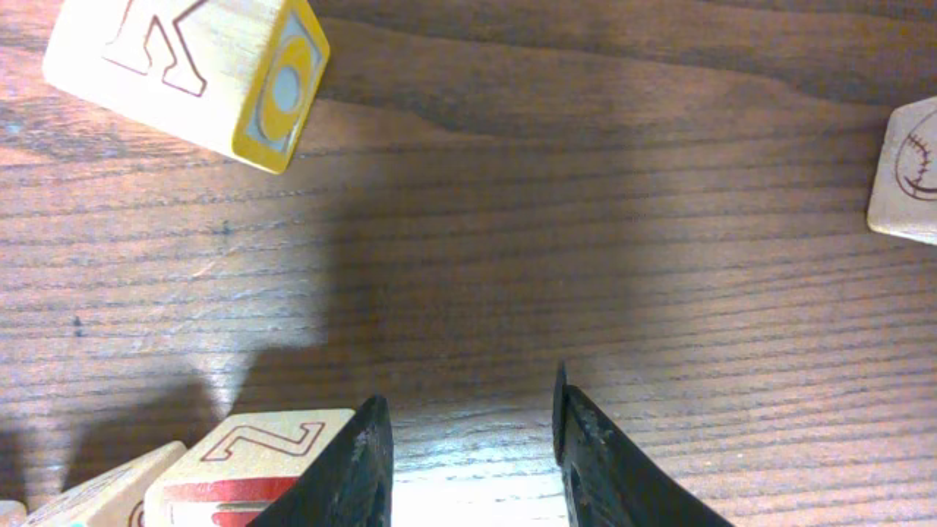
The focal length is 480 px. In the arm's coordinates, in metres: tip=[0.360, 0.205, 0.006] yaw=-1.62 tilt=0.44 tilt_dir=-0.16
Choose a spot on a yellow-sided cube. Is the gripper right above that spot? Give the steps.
Yellow-sided cube: at (207, 66)
Spot straight below the gripper: (460, 413)
Offset right in the image: about -0.040 m
Offset up in the image: about 0.065 m
Image right, in the arm's axes = (cos(yaw), sin(yaw)) = (cos(-1.62), sin(-1.62)) = (-0.049, -0.999)
Image up, in the arm's axes = (-sin(yaw), cos(yaw)) = (0.999, -0.049)
Move = offset right * image right + offset up * image up = -0.040 * (-0.049, -0.999) + 0.065 * (0.999, -0.049) = (0.067, 0.037) m
New position = tip + move = (0.360, 0.205) + (0.067, 0.037) = (0.427, 0.242) m
Length of the move = sqrt(0.067^2 + 0.037^2) = 0.077 m
Lined up (within 0.02 m)? 0.077 >= 0.02, so no
